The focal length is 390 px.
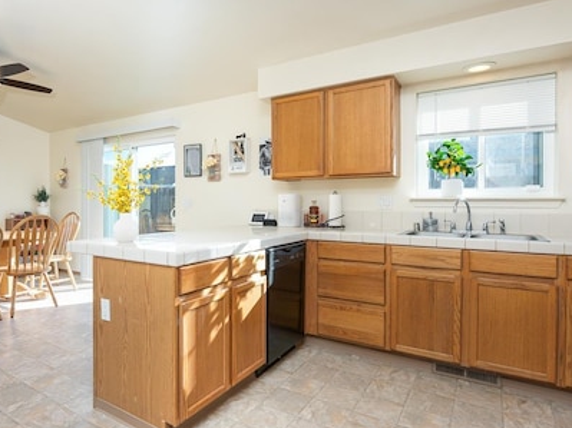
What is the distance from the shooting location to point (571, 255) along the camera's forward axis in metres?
2.41

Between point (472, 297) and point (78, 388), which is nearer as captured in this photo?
point (78, 388)

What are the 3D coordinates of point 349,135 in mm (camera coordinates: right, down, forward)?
(459, -619, 3151)

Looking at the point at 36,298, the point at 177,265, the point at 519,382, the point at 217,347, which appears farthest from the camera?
the point at 36,298

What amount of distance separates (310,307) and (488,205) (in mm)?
1476

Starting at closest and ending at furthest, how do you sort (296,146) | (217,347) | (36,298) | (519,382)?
(217,347) → (519,382) → (296,146) → (36,298)

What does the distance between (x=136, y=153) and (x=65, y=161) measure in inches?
61.1

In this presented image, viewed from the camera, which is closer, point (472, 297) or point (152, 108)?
point (472, 297)

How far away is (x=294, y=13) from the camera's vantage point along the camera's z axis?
8.96 ft

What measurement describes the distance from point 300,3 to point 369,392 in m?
2.51

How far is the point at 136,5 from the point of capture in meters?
2.63

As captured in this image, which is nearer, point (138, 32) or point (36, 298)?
point (138, 32)

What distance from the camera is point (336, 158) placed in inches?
126

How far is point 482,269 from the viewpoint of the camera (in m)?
2.57

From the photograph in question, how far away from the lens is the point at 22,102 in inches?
176

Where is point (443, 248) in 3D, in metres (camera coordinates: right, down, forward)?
(0.96, 0.22, 2.66)

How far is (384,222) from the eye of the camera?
3.35 m

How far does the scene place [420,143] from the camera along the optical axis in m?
3.29

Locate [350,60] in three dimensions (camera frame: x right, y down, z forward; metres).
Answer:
(0.47, -1.19, 3.12)

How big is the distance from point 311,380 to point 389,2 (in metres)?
2.47

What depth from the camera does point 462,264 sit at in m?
2.62

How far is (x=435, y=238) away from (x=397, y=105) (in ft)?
3.82

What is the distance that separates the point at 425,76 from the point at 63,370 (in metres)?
3.33
